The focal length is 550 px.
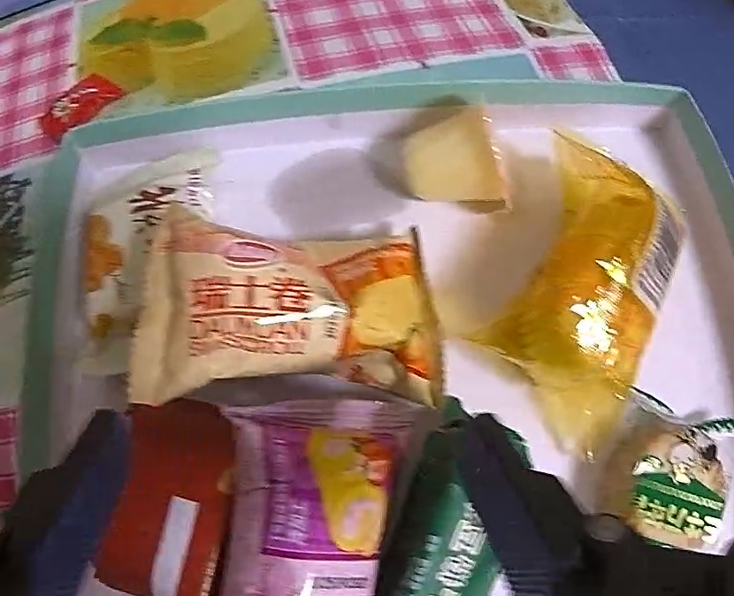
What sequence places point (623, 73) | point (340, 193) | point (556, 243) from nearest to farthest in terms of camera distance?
1. point (556, 243)
2. point (340, 193)
3. point (623, 73)

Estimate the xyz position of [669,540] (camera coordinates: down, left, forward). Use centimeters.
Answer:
(8.7, -11.2, 16.1)

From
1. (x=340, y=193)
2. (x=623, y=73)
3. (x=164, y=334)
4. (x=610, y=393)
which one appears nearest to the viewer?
(x=164, y=334)

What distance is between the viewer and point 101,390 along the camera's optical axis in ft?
0.624

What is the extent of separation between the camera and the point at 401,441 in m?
0.173

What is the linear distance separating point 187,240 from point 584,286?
0.422 ft

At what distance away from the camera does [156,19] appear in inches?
10.45

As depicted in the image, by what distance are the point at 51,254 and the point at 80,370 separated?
0.158ft

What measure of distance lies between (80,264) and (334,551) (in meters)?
0.143

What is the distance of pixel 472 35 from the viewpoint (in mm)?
263

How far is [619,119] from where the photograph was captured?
0.239m

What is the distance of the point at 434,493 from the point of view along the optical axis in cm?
14.7

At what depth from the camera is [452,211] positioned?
0.224 m

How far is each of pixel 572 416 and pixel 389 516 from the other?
7.9 cm

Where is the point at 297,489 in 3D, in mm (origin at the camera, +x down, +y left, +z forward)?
(53, 18, 143)

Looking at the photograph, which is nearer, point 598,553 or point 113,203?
point 598,553

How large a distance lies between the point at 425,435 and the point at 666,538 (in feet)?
0.328

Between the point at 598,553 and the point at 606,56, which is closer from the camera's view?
the point at 598,553

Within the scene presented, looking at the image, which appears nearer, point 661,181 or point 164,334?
point 164,334

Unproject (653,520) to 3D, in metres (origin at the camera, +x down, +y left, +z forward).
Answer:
(0.078, -0.104, 0.162)

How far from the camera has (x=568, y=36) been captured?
0.876 feet

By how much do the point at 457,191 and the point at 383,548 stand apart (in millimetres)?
132

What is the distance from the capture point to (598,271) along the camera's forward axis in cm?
17.1
